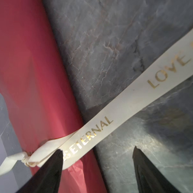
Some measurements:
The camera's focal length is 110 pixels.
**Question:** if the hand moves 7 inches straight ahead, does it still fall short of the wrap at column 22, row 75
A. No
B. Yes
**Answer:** A

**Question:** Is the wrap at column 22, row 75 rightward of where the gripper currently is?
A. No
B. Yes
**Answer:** A

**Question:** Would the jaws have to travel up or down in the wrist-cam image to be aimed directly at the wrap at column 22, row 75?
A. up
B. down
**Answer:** A

